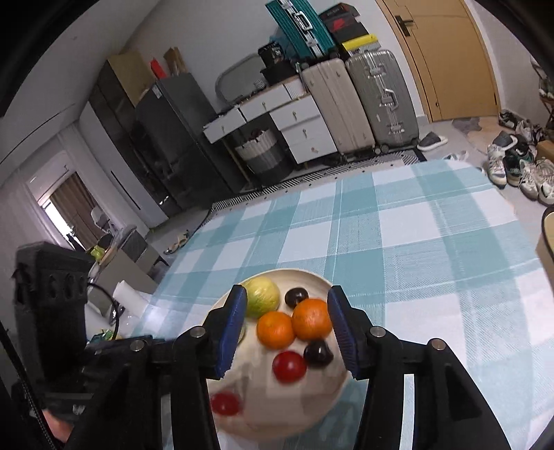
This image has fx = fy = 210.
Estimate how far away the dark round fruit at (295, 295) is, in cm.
24.7
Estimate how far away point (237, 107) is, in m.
1.504
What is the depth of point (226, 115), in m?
1.573
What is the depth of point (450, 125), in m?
1.349
